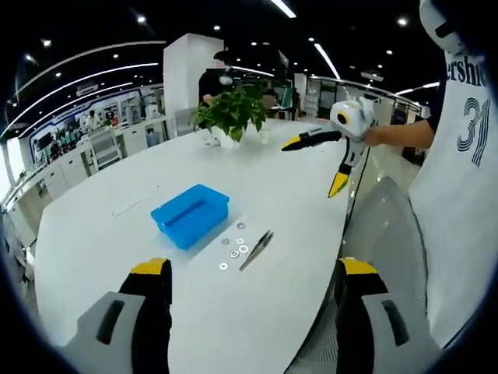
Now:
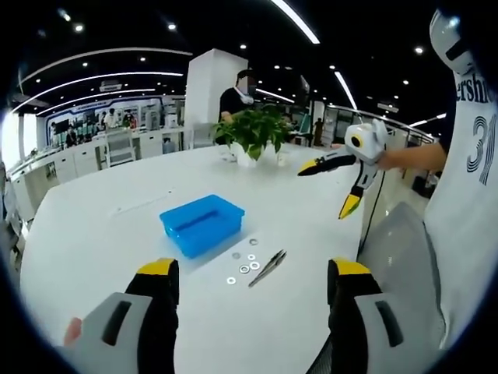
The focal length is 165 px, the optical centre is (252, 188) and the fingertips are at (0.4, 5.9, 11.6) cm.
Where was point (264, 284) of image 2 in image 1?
[253, 267]
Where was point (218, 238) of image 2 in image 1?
[206, 227]
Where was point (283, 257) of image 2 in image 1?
[270, 238]
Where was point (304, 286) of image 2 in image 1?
[293, 265]
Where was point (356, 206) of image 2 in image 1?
[345, 184]
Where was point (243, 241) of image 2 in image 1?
[231, 227]
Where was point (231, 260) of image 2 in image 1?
[221, 246]
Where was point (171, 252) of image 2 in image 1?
[166, 247]
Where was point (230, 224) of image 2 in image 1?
[217, 212]
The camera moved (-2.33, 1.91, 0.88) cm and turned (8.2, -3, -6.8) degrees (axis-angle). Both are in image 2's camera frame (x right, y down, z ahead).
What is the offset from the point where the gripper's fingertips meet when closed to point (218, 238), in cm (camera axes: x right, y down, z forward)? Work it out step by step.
Same point in image 1: (206, 227)
Lens distortion: small
Corrected for the turn = (206, 227) rotated by (-8.2, 3, 6.8) degrees = (208, 247)
Disparity in x = 208 - 218 = -10 px
Pixels from centre = 208 - 252 = -44 px
Depth = (focal length * move right - pixels from centre * move ahead) / disparity = (165 * (-2.33) - (-44) * 0.88) / (-10) = (-384.45 - (-38.72)) / (-10) = -345.73 / (-10) = 34.6 cm
Right of the camera ≈ -7.5 cm
Down from the camera ≈ 10.8 cm
From the fingertips = (right, down, depth) - fingertips = (-7.5, 10.8, 34.6) - (0.4, 5.9, 11.6) = (-7.9, 4.9, 23.0) cm
If I closed now, would that point be between the fingertips? no
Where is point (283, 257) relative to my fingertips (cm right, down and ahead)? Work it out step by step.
Same point in image 1: (270, 238)
Lens distortion: too large to triangulate
Depth ≈ 32.4 cm
Right of the camera ≈ 6.6 cm
Down from the camera ≈ 14.5 cm
From the fingertips = (right, down, depth) - fingertips = (6.6, 14.5, 32.4) - (0.4, 5.9, 11.6) = (6.2, 8.6, 20.8) cm
If I closed now, would that point be between the fingertips? no
